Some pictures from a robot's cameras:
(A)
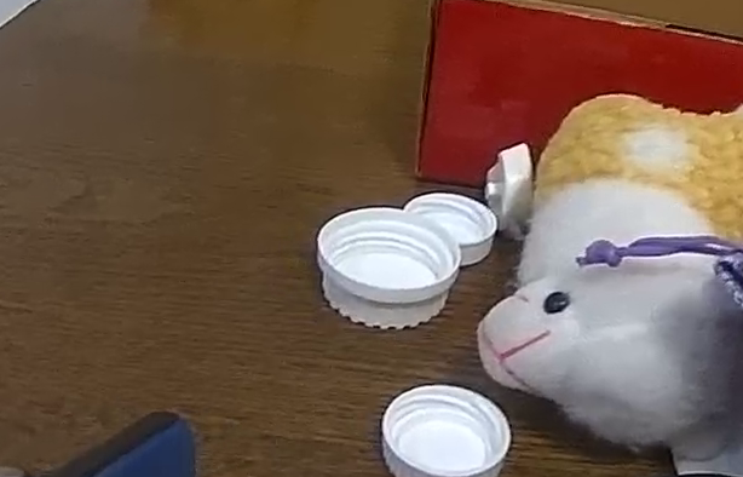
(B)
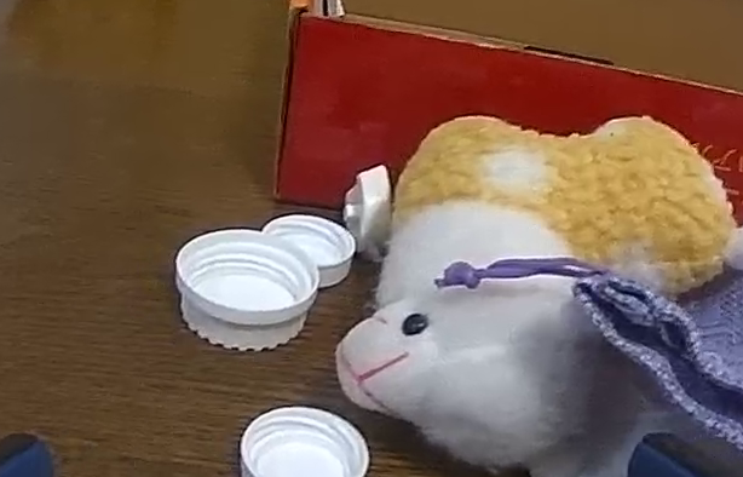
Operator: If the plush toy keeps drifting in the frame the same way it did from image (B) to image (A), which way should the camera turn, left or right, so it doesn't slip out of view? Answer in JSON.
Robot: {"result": "right"}
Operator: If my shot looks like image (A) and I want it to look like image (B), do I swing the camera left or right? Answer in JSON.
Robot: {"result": "right"}
